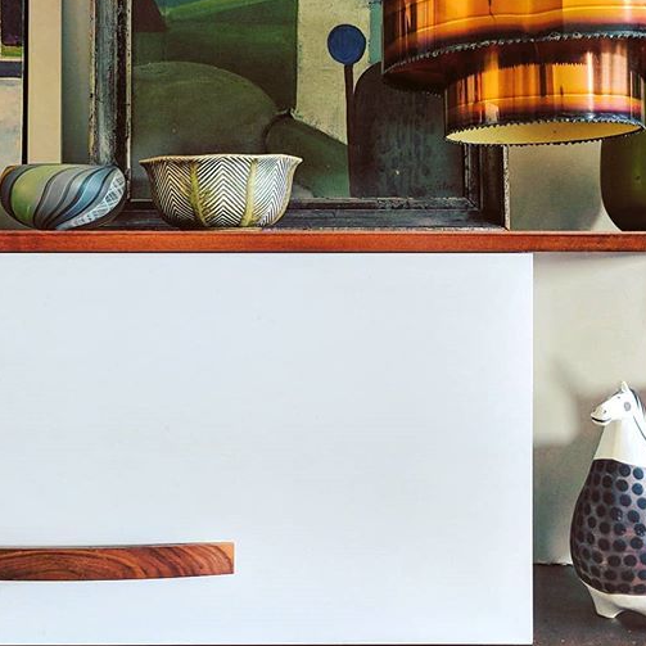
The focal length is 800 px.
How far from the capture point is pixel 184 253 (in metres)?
0.64

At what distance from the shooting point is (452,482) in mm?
650

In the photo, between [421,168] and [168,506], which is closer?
[168,506]

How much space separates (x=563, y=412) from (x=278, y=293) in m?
0.47

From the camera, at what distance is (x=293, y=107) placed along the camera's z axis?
0.88 meters

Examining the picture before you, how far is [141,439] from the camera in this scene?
2.11 feet

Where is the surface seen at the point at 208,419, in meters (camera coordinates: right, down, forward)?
(-0.09, 0.08, 0.64)

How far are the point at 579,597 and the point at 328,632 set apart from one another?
1.02ft

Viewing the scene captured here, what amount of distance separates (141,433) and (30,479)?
10 centimetres

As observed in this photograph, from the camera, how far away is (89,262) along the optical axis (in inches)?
25.1

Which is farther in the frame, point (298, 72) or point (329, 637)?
point (298, 72)

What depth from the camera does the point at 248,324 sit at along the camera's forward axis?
2.10 feet

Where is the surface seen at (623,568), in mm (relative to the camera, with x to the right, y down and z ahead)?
(275, 225, 735)

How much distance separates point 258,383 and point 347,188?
1.04 ft

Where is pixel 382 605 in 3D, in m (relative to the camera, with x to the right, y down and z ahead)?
(0.05, 0.23, 0.65)

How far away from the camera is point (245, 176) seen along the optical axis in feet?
2.33

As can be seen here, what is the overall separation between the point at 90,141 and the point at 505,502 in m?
0.57

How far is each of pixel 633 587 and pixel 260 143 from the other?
581 mm

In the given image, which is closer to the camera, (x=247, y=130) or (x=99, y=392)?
(x=99, y=392)

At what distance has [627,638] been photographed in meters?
0.71

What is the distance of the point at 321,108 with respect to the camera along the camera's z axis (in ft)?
2.89
